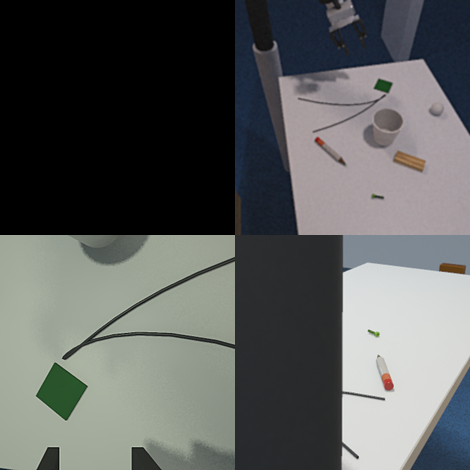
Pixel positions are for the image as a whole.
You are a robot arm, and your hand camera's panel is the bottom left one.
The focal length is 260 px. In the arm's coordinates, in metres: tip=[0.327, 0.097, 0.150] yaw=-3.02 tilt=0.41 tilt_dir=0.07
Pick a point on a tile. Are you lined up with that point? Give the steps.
Tile: pixel (60, 391)
Where the gripper would land: (139, 415)
Gap right in the picture ≈ -0.101 m
Gap up in the picture ≈ 0.023 m
Picture right, in the arm's axes = (cos(yaw), sin(yaw)) = (cos(-3.02), sin(-3.02)) = (-0.993, -0.121)
Picture up, in the arm's axes = (-sin(yaw), cos(yaw)) = (0.121, -0.993)
Move = gap right × picture right + gap up × picture up = -0.101 × (-0.993, -0.121) + 0.023 × (0.121, -0.993) = (0.103, -0.011) m
New position = tip + move = (0.327, 0.097) + (0.103, -0.011) = (0.430, 0.086) m
Length of the move = √(0.103² + (-0.011)²) = 0.104 m
Lined up (within 0.02 m)? 0.104 ≥ 0.02, so no
